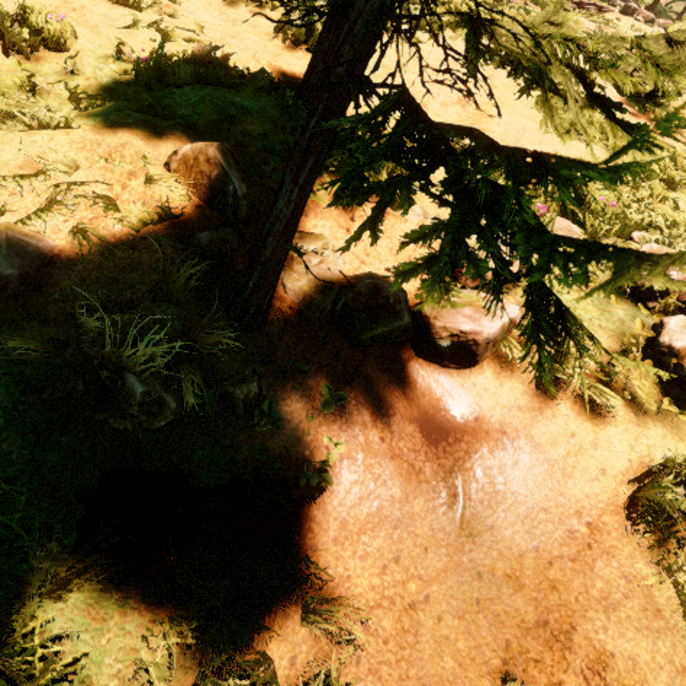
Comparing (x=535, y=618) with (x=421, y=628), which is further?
(x=535, y=618)

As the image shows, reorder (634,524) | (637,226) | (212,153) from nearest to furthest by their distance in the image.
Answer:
(212,153) → (634,524) → (637,226)

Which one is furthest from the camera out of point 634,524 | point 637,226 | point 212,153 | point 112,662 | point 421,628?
point 637,226

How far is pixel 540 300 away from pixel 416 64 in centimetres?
470

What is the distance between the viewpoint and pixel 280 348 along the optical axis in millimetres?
2020

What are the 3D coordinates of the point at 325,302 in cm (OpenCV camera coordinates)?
(-9, -20, 221)

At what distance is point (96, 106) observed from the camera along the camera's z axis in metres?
2.56

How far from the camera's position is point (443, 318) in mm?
2453

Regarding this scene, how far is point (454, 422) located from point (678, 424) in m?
1.36

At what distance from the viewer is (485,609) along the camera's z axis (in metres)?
2.14

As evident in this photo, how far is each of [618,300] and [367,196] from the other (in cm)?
276

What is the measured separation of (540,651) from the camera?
6.92 feet

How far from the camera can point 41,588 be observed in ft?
4.44

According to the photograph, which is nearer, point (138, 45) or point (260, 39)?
point (138, 45)

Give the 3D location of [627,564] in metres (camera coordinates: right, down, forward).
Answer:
(1.32, 1.03, 2.34)

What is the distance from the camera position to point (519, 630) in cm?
213

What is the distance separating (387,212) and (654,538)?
2172 mm

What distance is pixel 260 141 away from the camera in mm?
2781

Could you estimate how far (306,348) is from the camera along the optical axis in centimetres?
212

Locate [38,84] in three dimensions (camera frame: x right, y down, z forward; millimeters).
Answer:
(-1867, -1582, 2632)

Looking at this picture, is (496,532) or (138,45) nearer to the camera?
(496,532)

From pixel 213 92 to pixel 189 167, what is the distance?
101 cm

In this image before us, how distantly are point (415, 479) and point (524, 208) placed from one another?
5.46 feet
